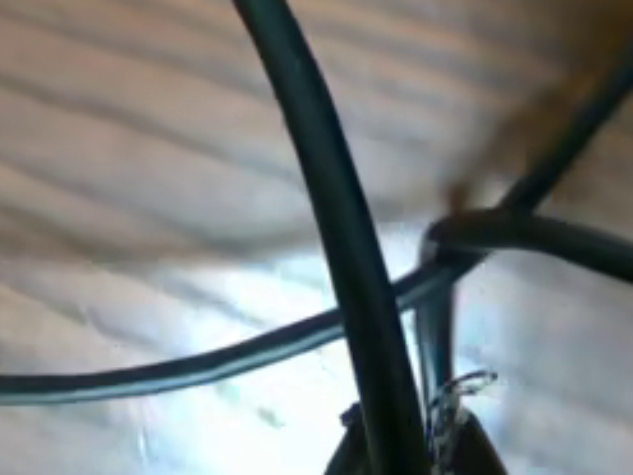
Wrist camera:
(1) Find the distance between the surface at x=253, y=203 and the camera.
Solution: About 14.5 centimetres
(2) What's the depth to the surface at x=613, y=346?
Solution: About 13.4 centimetres
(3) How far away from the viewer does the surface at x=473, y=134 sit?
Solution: About 13.0 centimetres
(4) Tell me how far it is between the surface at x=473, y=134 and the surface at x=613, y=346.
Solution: About 4.2 centimetres
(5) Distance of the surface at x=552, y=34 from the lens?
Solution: About 12.2 centimetres
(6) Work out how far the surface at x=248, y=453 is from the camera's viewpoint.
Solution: About 16.1 centimetres
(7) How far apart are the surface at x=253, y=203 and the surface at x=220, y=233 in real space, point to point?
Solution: About 0.9 centimetres
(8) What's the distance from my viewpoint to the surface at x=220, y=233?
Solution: About 14.8 centimetres
